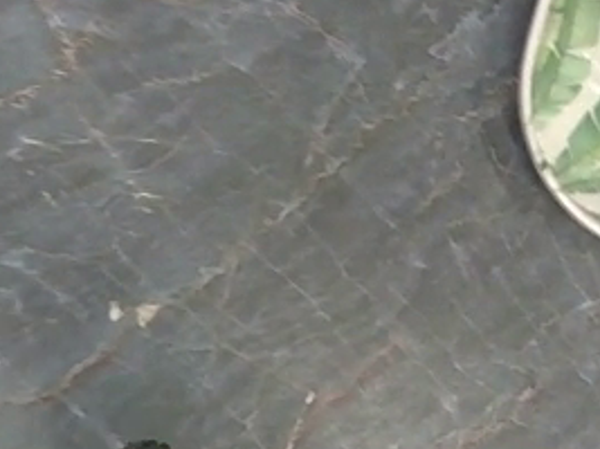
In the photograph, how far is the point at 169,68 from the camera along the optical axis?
27.5 cm

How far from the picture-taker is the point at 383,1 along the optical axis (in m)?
0.291

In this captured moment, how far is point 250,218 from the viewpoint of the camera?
27.4cm

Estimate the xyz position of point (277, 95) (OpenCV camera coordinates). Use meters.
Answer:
(-0.005, -0.035, 0.280)

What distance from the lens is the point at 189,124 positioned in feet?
0.899

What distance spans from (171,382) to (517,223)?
11.1 centimetres

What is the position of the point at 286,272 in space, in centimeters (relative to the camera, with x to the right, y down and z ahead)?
(-0.3, 1.4, 27.4)

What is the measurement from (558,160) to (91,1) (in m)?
0.138

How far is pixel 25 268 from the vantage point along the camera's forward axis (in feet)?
0.855

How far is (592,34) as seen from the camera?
299mm

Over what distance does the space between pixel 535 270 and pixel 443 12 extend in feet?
0.267

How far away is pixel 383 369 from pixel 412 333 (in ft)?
0.045

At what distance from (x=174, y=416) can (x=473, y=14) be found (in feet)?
0.480

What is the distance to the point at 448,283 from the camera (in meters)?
0.283

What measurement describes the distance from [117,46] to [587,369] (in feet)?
0.534

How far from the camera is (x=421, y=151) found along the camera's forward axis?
0.287m

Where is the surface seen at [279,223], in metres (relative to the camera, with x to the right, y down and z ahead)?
(-0.004, 0.000, 0.275)

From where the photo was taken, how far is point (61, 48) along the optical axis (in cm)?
27.0
